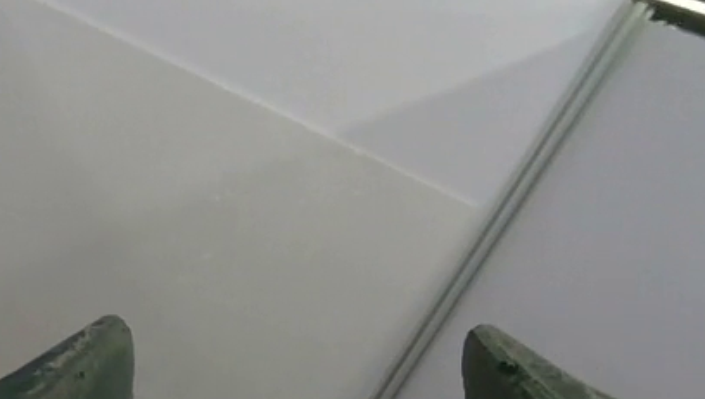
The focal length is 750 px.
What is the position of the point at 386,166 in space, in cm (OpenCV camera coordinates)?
(4.4, -4.3, 102.0)

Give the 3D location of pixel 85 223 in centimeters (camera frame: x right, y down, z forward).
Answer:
(-29.9, 2.7, 81.6)

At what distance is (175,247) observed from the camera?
89.6 centimetres

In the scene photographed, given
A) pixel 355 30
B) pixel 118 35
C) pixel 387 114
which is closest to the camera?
pixel 118 35

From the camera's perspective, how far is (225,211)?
0.911 m

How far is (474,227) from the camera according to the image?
3.864 ft

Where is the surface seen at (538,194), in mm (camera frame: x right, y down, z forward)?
(273, -6, 1128)

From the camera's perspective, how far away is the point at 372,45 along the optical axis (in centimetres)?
91.7

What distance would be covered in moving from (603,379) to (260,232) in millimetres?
481

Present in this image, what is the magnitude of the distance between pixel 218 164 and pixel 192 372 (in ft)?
1.018

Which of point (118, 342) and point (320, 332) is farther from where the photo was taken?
point (320, 332)

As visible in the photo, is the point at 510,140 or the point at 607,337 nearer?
the point at 607,337

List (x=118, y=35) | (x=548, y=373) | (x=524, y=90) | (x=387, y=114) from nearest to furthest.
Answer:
(x=548, y=373)
(x=118, y=35)
(x=387, y=114)
(x=524, y=90)

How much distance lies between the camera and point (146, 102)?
79.2cm

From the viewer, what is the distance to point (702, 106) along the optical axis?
990mm

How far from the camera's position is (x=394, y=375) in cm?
120.0

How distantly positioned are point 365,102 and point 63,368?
2.832 feet

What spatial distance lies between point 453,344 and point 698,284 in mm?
366

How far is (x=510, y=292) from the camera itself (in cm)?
111.1

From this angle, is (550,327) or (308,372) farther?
(308,372)

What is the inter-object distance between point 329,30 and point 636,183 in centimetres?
46.7

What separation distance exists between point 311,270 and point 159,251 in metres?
0.232

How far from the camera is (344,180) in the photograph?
991 mm
